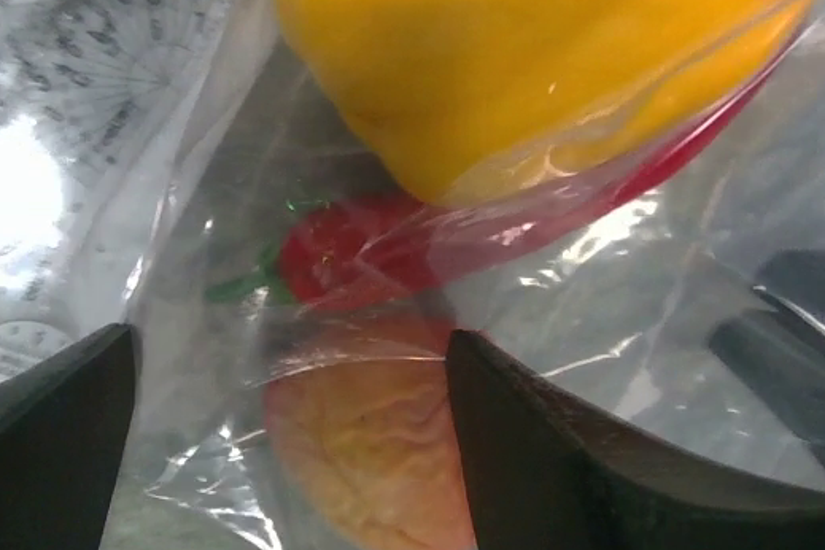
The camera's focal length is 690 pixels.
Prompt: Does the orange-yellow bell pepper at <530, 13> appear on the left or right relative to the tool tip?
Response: Right.

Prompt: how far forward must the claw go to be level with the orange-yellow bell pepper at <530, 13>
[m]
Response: 0.012 m.

